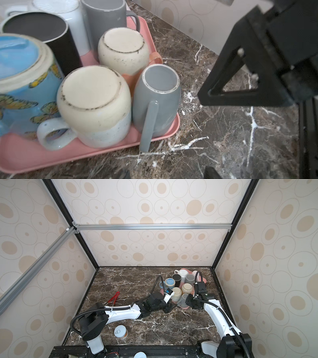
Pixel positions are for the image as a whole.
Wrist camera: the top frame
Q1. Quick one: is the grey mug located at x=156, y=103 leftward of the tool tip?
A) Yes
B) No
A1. A

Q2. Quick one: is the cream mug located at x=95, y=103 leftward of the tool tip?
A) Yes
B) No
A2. A

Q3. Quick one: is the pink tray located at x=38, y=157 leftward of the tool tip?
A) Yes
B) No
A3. A

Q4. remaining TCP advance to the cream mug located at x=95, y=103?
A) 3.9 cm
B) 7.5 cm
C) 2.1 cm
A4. B

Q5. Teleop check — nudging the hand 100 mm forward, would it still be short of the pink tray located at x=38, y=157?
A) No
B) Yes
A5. A

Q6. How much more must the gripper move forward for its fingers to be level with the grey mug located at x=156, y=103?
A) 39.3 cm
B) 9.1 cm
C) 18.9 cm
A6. B

